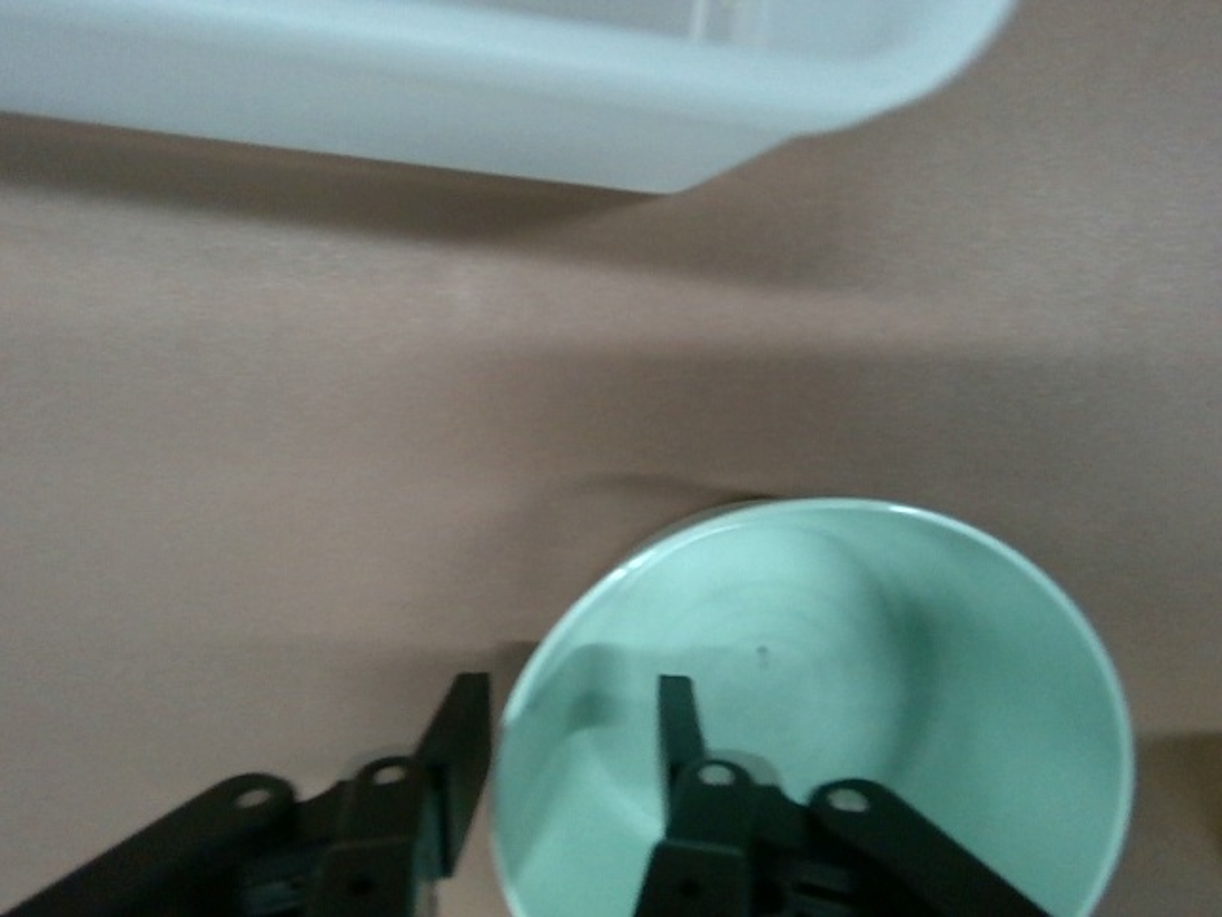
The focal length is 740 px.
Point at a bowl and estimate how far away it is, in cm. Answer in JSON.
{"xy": [860, 688], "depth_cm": 18.2}
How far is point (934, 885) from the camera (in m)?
0.091
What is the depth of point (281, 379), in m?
0.163
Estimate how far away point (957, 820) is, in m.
0.170
